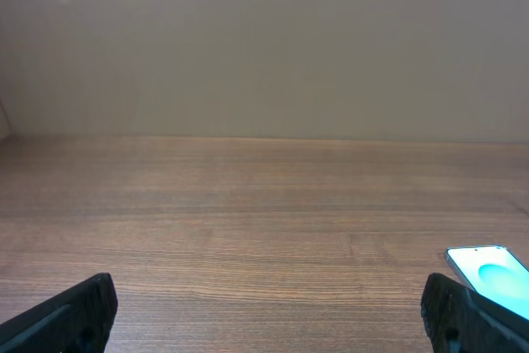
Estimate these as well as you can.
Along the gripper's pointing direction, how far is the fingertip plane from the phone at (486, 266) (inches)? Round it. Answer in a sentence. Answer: The gripper's remaining advance to be level with the phone at (486, 266) is 7in.
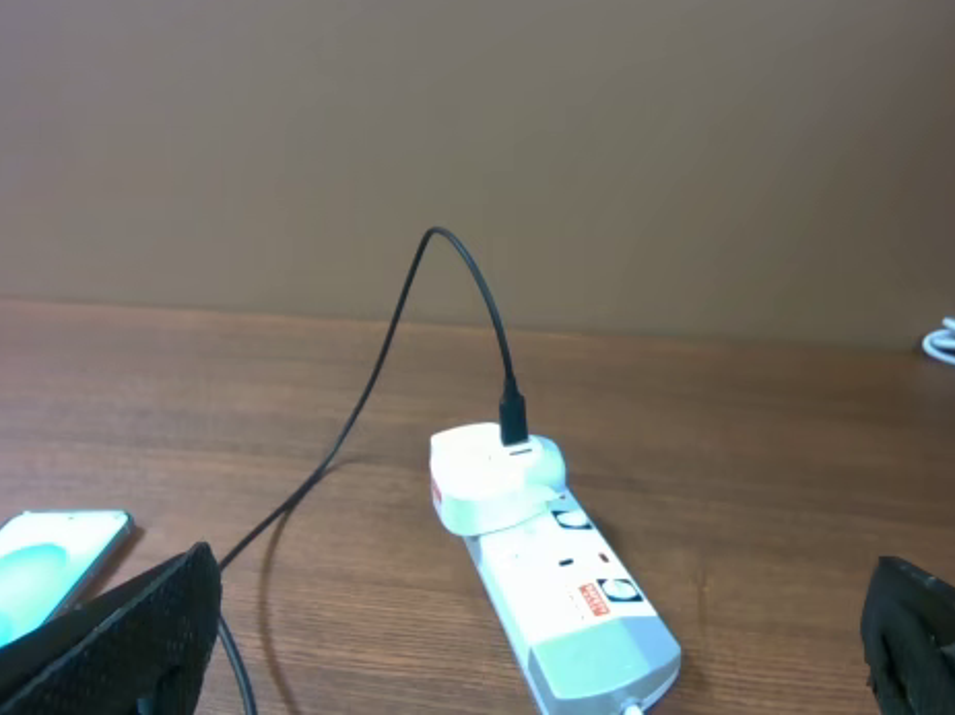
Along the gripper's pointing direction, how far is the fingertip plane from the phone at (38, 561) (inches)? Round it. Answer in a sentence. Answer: The gripper's remaining advance to be level with the phone at (38, 561) is 7in.
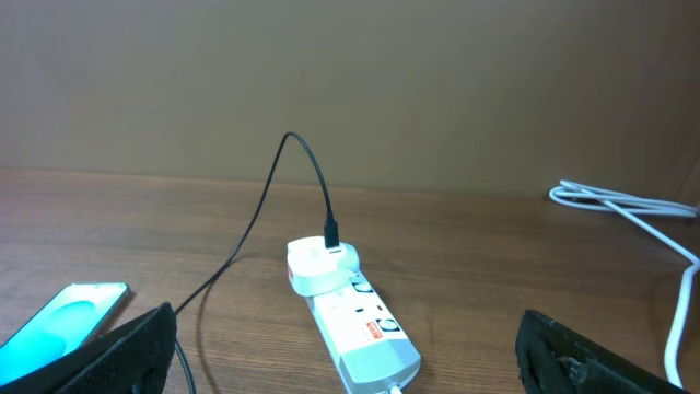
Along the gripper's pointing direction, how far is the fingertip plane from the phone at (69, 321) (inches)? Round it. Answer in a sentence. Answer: The gripper's remaining advance to be level with the phone at (69, 321) is 7in.
